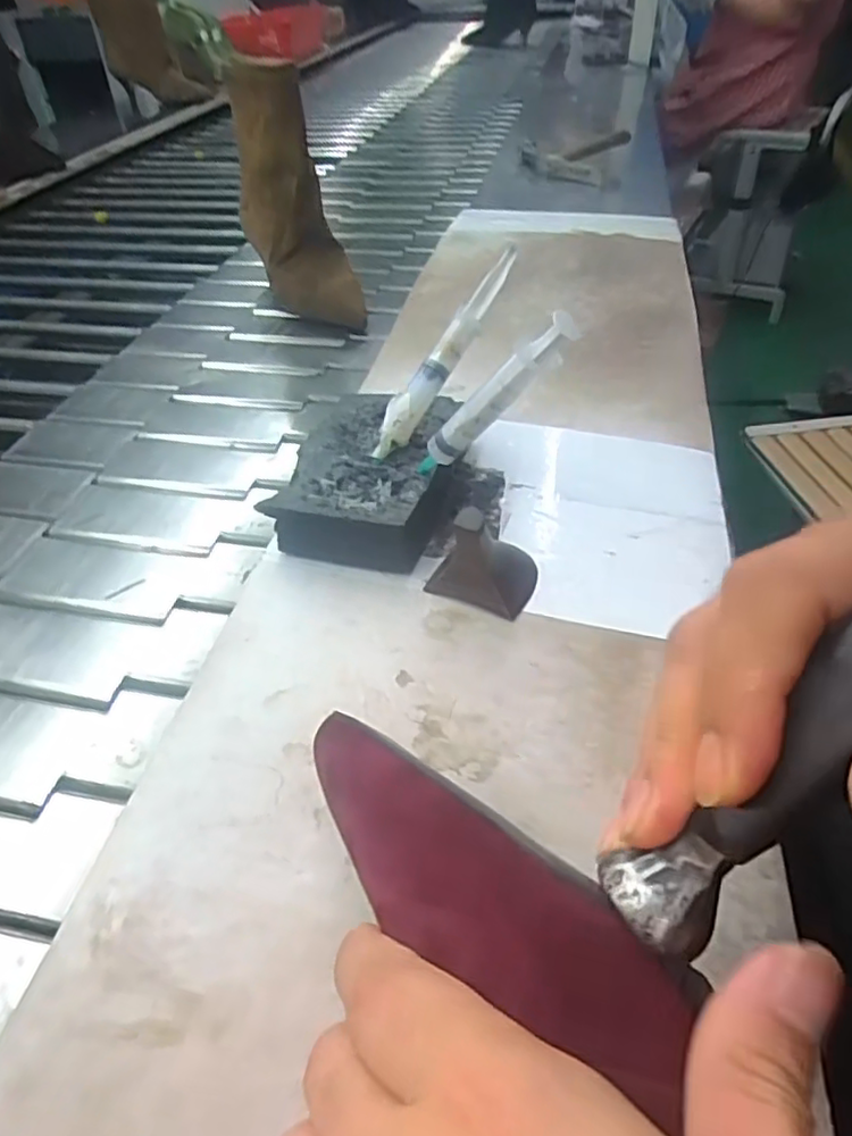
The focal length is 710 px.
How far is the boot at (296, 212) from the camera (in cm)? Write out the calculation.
Edge pixels: (243, 59), (321, 323)
True size ≈ 28.5 cm
Size in pixels = √((321 − 243)² + (323 − 59)²) = 275 px
Depth = focal length × true size ÷ size in pixels = 710 × 28.5 ÷ 275 = 73.6 cm
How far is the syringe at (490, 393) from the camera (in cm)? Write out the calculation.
Edge pixels: (572, 319), (420, 472)
True size ≈ 10.3 cm
Size in pixels = √((572 − 420)² + (472 − 319)²) = 216 px
Depth = focal length × true size ÷ size in pixels = 710 × 10.3 ÷ 216 = 33.9 cm
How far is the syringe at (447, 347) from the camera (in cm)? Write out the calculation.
Edge pixels: (510, 247), (375, 458)
True size ≈ 14.2 cm
Size in pixels = √((510 − 375)² + (458 − 247)²) = 250 px
Depth = focal length × true size ÷ size in pixels = 710 × 14.2 ÷ 250 = 40.3 cm
